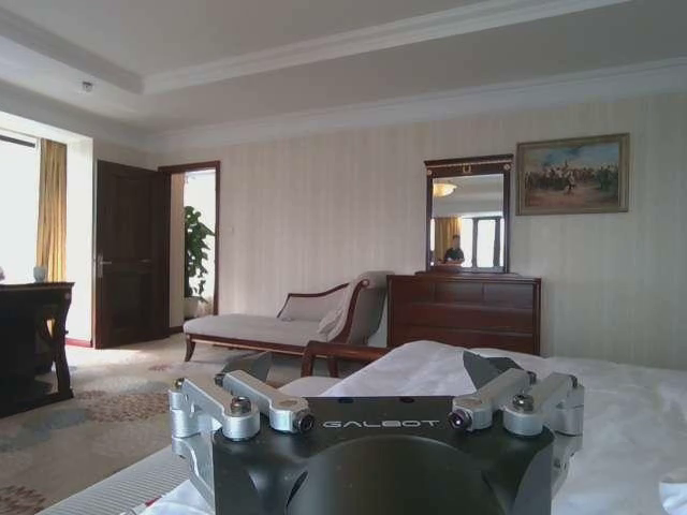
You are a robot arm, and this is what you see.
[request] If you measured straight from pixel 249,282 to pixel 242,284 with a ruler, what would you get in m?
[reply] Best guess: 0.10 m.
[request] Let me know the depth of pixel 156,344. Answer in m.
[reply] The depth is 4.49 m.
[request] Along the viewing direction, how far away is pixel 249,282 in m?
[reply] Maybe 4.45 m.
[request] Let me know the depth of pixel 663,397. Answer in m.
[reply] 1.15 m, roughly.
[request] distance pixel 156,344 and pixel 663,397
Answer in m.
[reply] Best guess: 4.43 m.
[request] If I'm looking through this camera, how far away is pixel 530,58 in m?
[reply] Maybe 3.02 m.
